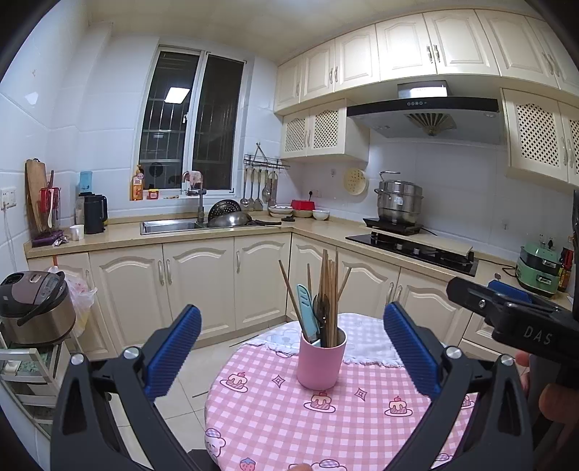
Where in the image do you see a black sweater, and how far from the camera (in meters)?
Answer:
I'd need a view that shows the black sweater, and this one doesn't.
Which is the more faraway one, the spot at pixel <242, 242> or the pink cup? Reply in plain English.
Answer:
That would be the spot at pixel <242, 242>.
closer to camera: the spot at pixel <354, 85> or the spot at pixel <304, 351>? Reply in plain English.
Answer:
That's the spot at pixel <304, 351>.
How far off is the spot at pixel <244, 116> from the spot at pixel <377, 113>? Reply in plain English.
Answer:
I'd say 1.184 m.
